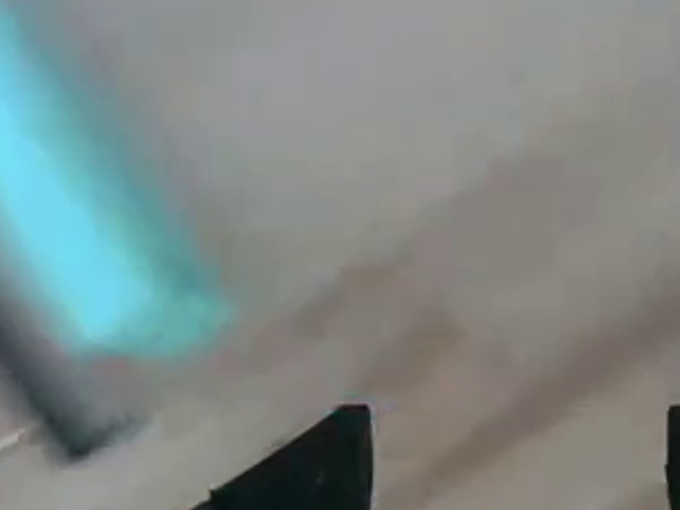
estimated depth of the spot at (152, 147): 39.9 centimetres
the spot at (608, 484) depth: 39.8 centimetres
the spot at (651, 159) distance from lens: 40.3 centimetres
